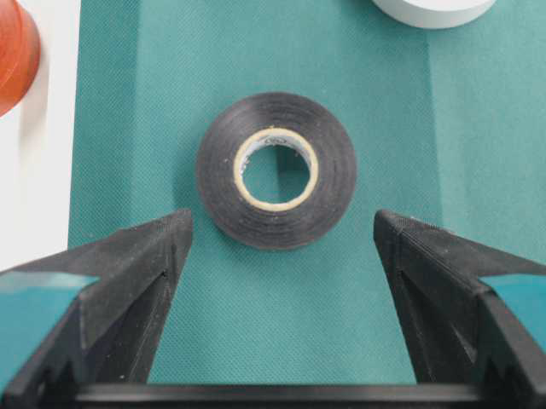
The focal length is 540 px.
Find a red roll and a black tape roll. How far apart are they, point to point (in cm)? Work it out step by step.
Red roll: at (20, 38), depth: about 24.3 cm
Black tape roll: at (275, 118), depth: about 23.8 cm
Difference in the image plane: about 12.1 cm
Depth difference = 24.3 - 23.8 = 0.5 cm
Distance = sqrt(difference in the image plane^2 + depth difference^2) = sqrt(12.1^2 + 0.5^2) = 12.1 cm
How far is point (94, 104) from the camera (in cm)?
25.9
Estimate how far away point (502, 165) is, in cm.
25.1
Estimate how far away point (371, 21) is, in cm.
26.4
